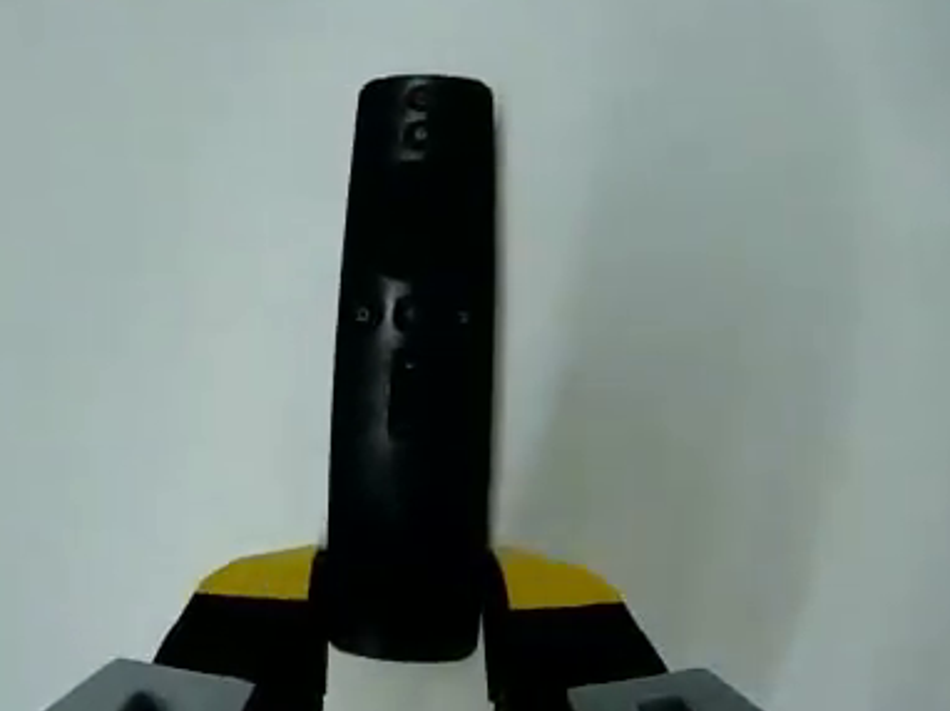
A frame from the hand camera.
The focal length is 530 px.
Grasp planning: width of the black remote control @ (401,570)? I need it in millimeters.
That'd be about 35 mm.
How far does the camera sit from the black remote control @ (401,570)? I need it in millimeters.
About 102 mm from the camera.
